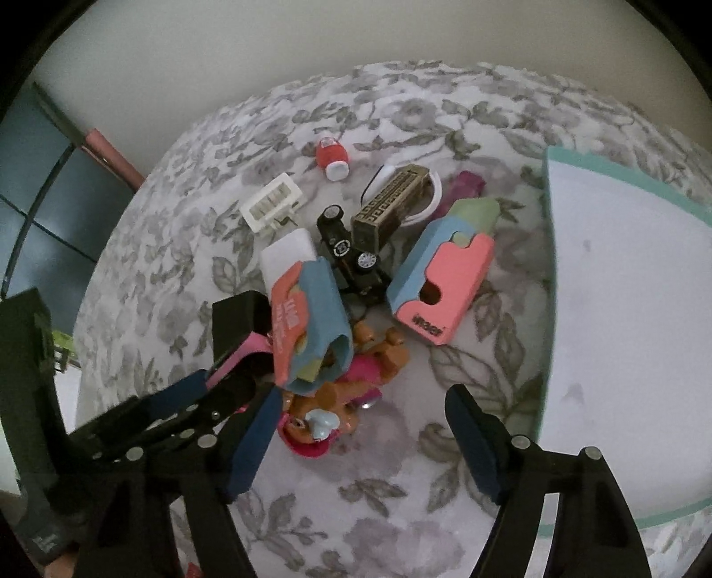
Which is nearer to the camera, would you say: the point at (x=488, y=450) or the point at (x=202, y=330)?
point at (x=488, y=450)
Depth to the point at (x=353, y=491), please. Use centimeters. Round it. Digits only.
13
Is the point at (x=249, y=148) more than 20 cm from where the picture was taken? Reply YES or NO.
YES
